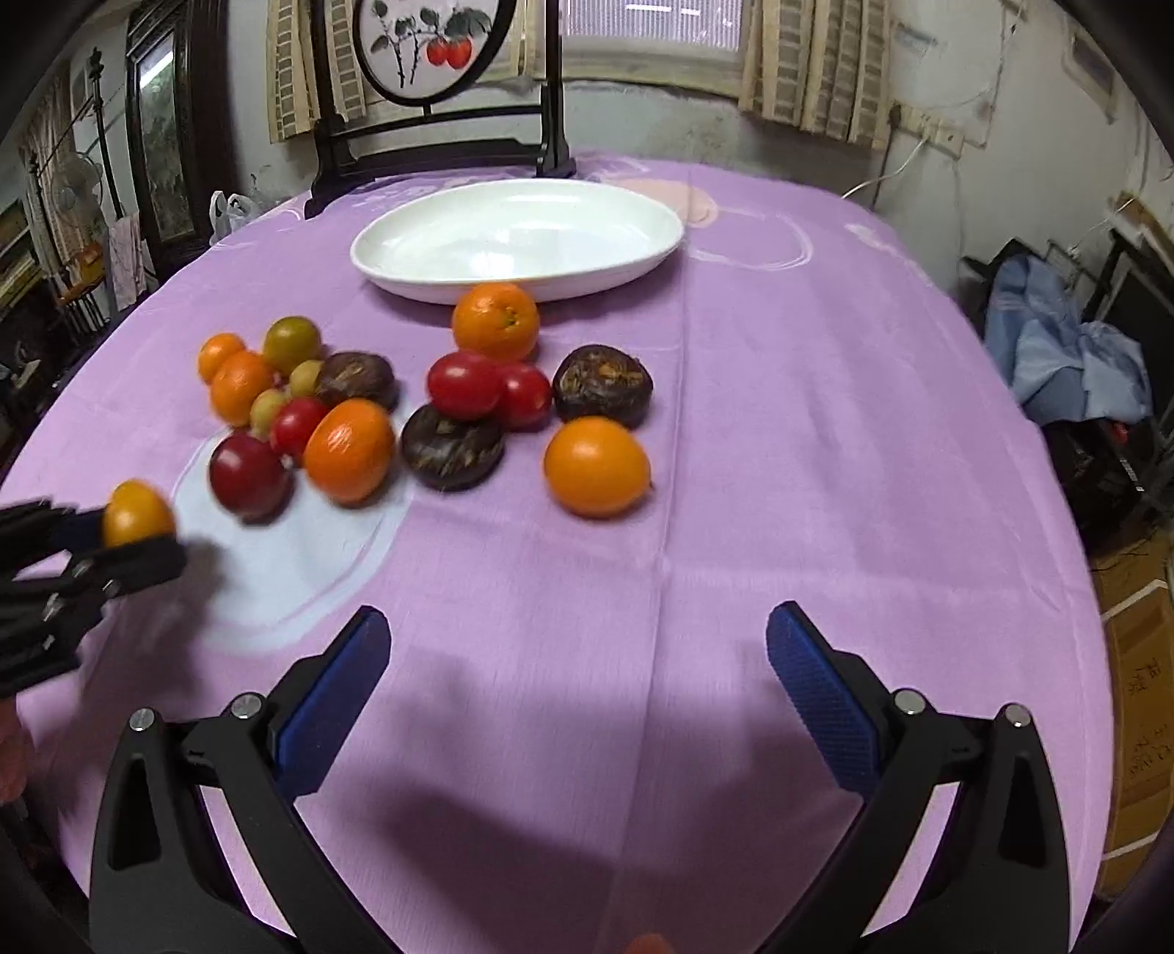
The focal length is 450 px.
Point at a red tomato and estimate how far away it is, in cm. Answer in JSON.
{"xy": [467, 385], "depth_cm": 16.7}
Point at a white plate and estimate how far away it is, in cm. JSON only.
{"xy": [556, 236], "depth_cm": 33.7}
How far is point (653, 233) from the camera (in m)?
0.321
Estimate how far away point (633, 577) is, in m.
0.155
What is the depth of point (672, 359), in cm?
23.5
